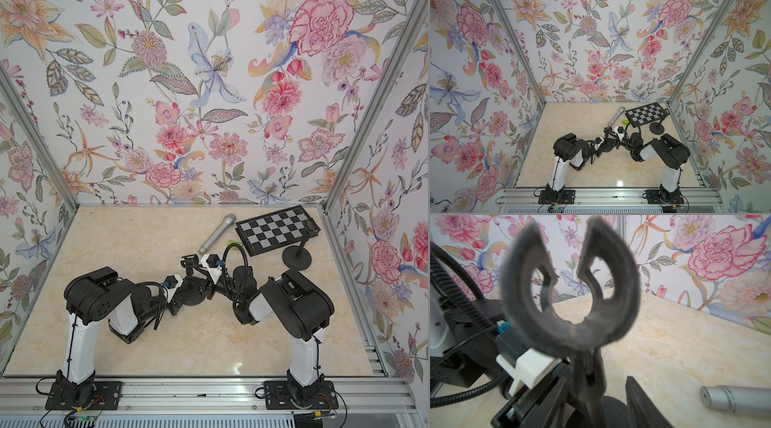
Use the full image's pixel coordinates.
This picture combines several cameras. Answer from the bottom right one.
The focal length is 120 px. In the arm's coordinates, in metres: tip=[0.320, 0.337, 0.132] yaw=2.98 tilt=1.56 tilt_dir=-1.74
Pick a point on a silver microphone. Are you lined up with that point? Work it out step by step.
Silver microphone: pixel (735, 399)
Spot straight below the gripper: (597, 385)
Gap right in the picture ≈ 0.177 m
Gap up in the picture ≈ 0.034 m, ignoring height (the point only appears below the landing spot because of the viewpoint)
Picture right, in the arm's axes = (cos(yaw), sin(yaw)) = (cos(2.98), sin(2.98)) = (-0.987, 0.161)
Picture up, in the arm's axes = (-sin(yaw), cos(yaw)) = (-0.161, -0.987)
Move = gap right · picture right + gap up · picture up = 0.177 · (-0.987, 0.161) + 0.034 · (-0.161, -0.987) = (-0.180, -0.005) m
Goal = tip + move = (0.320, 0.337) + (-0.180, -0.005) = (0.140, 0.332) m
Length of the move = √((-0.180)² + (-0.005)²) = 0.180 m
Lined up (within 0.02 m)? 0.180 ≥ 0.02, so no
